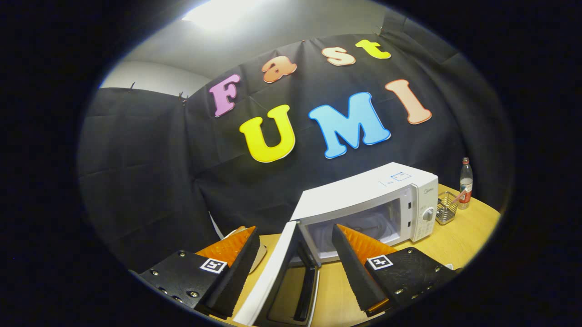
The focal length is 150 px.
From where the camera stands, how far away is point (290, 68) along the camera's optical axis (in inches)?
28.29

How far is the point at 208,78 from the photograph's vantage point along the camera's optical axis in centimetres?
170.6

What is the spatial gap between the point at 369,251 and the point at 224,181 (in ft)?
2.990

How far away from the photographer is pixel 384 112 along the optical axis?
60.8 centimetres

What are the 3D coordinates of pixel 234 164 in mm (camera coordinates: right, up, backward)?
(-357, 33, -834)

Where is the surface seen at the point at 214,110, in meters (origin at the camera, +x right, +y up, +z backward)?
(-0.554, 0.472, -0.851)

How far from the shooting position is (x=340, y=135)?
70.0 cm

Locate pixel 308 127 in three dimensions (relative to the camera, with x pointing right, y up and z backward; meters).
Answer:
(0.074, 0.248, -0.737)

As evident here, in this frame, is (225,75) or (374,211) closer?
(374,211)

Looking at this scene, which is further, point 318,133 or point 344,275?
point 318,133

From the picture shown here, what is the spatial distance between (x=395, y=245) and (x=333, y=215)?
10.81 inches

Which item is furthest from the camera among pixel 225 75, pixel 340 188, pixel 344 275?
pixel 225 75

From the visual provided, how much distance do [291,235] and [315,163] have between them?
1.708ft

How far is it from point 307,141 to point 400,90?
64.8cm

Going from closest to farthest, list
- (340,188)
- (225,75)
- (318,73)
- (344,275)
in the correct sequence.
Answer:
(344,275) < (340,188) < (318,73) < (225,75)

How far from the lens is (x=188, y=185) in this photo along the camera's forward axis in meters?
0.786

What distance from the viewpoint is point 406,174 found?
0.354 meters

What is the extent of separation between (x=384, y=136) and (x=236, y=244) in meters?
0.767

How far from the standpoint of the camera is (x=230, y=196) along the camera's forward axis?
85.2 centimetres

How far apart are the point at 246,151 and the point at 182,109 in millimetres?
748

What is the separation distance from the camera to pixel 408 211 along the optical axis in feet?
0.995

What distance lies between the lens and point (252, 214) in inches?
32.89

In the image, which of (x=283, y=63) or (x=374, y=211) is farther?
(x=283, y=63)
